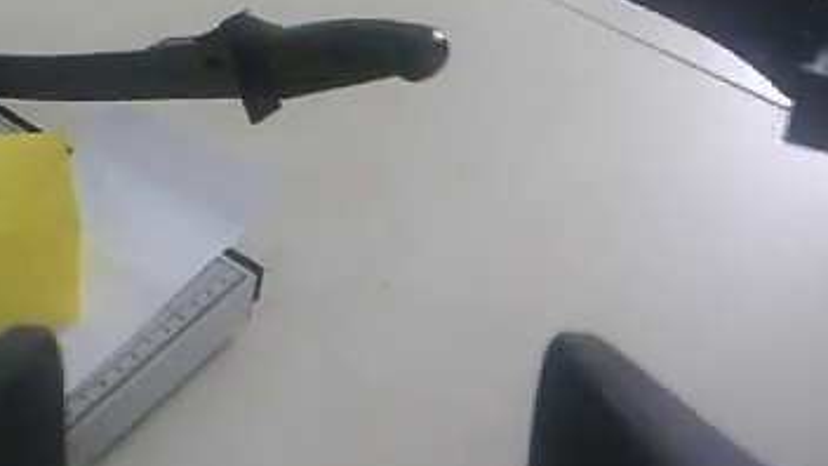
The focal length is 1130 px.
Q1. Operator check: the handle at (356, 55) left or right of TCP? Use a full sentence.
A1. To center on the handle at (356, 55), the arm must translate right.

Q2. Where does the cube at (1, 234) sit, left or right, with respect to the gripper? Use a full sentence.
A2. With the gripper as reference, the cube at (1, 234) sits to the left.

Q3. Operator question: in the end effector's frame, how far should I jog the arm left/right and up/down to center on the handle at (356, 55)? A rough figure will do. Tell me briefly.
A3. It's 3 cm to the right and 5 cm down.

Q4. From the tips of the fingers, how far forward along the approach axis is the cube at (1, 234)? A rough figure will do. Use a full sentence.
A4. In the pointing direction, the distance still to close between the jaws and the cube at (1, 234) is 31 cm.

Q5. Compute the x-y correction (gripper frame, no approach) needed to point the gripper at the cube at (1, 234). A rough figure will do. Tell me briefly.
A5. You'd move 12 cm to the left and 12 cm down.

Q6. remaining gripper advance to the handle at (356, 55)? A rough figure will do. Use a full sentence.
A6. The approach depth from the fingertips to the handle at (356, 55) is about 32 cm.

